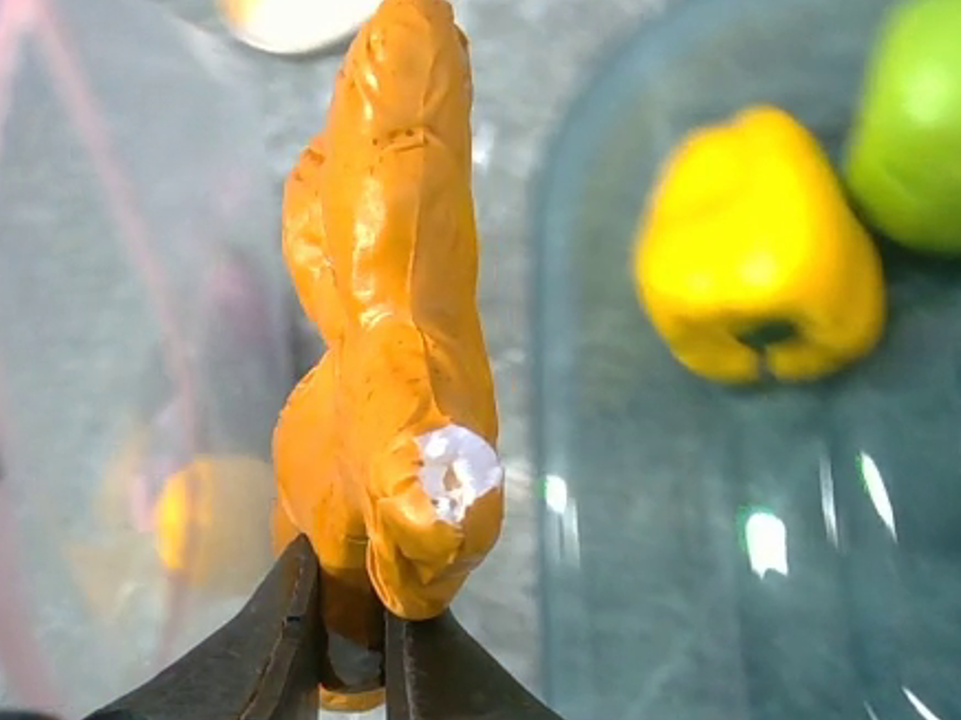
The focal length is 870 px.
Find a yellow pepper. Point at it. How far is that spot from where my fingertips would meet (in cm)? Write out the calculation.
Where the fingertips would meet: at (356, 565), depth ≈ 14.9 cm
Yellow pepper: at (759, 276), depth ≈ 26.8 cm
Forward = object depth − fingertip depth = 26.8 − 14.9 = 11.9 cm
Right of the fingertips ≈ 12.1 cm
Down from the fingertips ≈ -7.5 cm
Total distance = √(forward² + right² + down²) = √(11.9² + 12.1² + (-7.5)²) = 18.6 cm
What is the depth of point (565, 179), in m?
0.40
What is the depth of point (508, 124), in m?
0.43
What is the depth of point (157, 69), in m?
0.62
